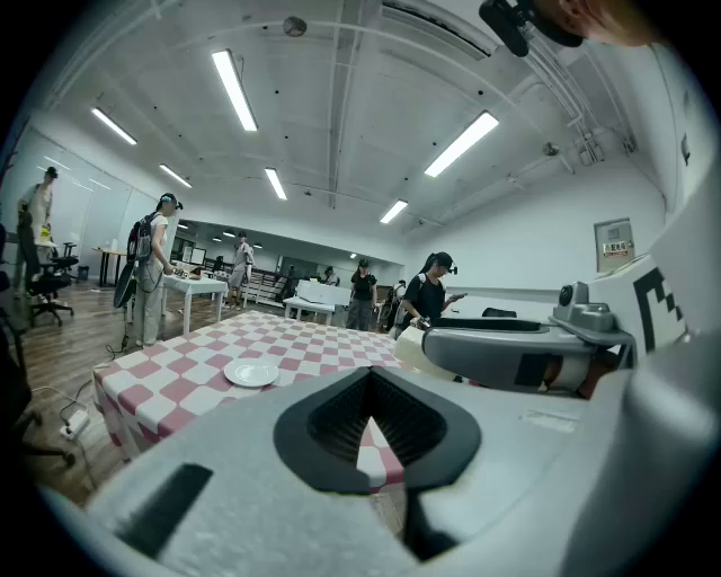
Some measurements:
(1) camera to pixel (480, 166) distance pls
Answer in m. Format: JSON
Solution: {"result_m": 2.08}
(2) Give a pixel on a small white plate, and its distance along the optical axis in m. Format: JSON
Solution: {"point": [250, 373], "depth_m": 0.39}
